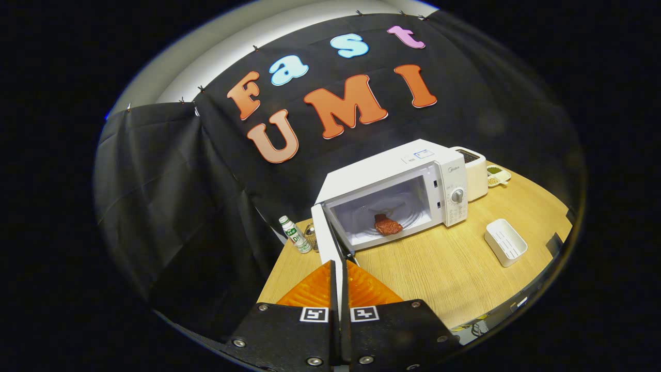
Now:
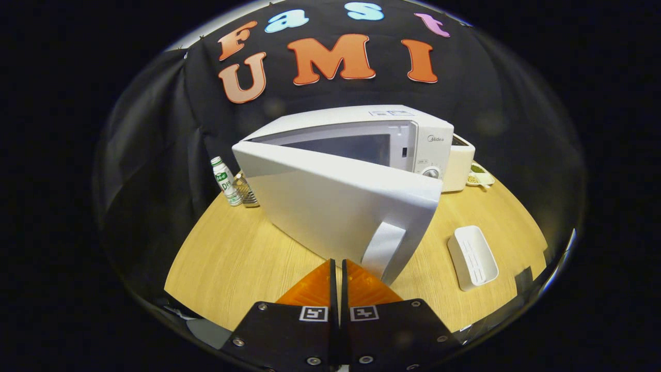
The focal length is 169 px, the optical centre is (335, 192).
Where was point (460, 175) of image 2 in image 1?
[481, 183]
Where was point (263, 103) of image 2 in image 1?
[299, 158]
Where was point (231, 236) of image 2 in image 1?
hidden
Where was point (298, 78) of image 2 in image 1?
[326, 132]
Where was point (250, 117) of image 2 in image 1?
[291, 174]
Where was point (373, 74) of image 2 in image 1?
[385, 114]
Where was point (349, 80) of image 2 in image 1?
[369, 124]
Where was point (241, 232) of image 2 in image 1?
hidden
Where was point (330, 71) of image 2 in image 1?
[350, 119]
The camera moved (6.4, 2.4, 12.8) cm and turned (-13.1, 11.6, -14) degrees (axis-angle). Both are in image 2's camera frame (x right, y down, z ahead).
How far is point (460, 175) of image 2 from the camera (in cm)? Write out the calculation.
Match in image 1: (481, 183)
Lens distortion: too large to triangulate
Estimated depth ~ 37.4 cm
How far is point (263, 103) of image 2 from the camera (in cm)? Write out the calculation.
Match in image 1: (299, 158)
Lens distortion: too large to triangulate
Estimated depth ~ 63.4 cm
